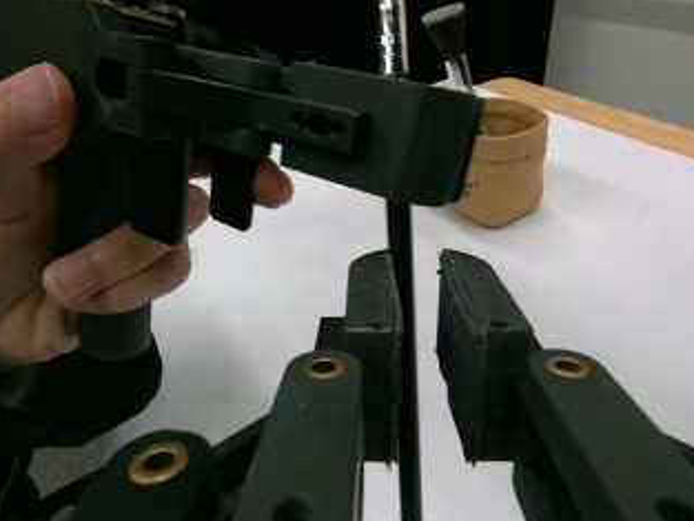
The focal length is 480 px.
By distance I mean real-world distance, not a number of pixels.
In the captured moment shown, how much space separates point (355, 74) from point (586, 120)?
528 mm

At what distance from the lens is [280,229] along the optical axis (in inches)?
16.57

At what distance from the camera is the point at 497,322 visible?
0.252ft

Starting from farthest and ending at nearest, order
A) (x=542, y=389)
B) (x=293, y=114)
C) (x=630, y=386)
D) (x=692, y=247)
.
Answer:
(x=692, y=247) → (x=630, y=386) → (x=293, y=114) → (x=542, y=389)

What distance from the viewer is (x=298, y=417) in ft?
0.200

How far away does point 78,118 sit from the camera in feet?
0.468

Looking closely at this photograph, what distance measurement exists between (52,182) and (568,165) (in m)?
0.408

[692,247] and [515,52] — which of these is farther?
[515,52]

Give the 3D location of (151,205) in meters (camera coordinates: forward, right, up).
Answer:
(0.147, -0.058, 0.017)

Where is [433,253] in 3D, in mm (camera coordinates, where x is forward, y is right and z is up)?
(362, 66, 5)

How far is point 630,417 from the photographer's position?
0.190 feet

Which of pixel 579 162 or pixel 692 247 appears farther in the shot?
pixel 579 162

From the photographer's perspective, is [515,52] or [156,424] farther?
[515,52]

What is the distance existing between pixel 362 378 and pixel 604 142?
476 millimetres

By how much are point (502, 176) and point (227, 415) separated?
9.62 inches

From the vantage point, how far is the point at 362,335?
76 millimetres

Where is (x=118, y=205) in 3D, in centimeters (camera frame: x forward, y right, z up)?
(16.6, -7.7, 1.9)

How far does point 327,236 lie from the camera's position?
1.317 ft

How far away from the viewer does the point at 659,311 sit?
0.282 m

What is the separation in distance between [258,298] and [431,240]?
0.139 metres

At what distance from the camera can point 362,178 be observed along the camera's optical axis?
10.5 centimetres

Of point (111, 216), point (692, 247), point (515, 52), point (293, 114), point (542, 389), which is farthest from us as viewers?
point (515, 52)

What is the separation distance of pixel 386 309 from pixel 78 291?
0.129m
